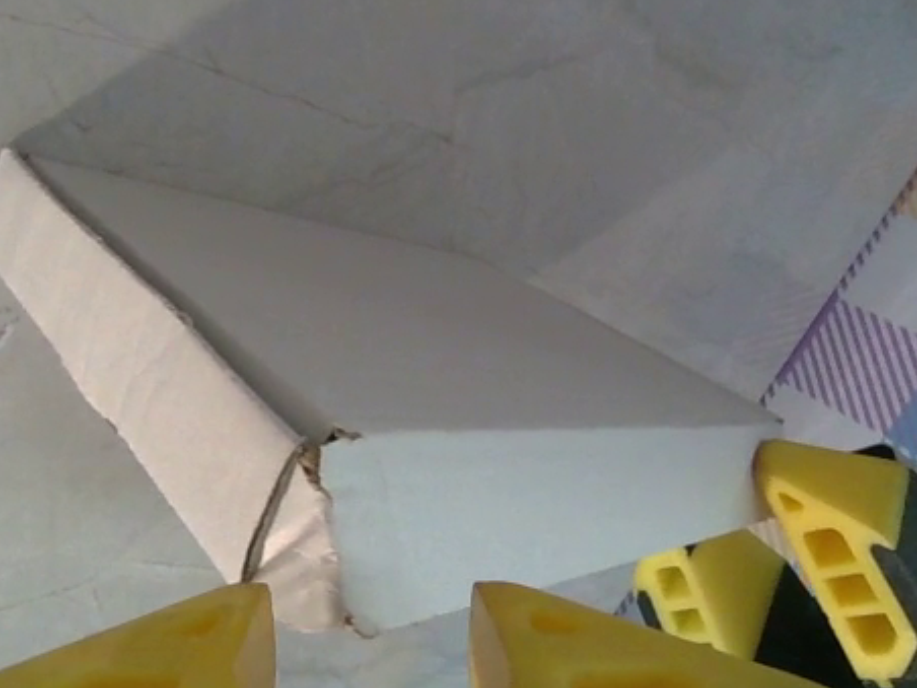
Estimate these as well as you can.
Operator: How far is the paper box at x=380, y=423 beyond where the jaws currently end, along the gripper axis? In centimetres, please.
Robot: ~3.1 cm
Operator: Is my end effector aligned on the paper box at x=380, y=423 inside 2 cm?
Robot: Yes
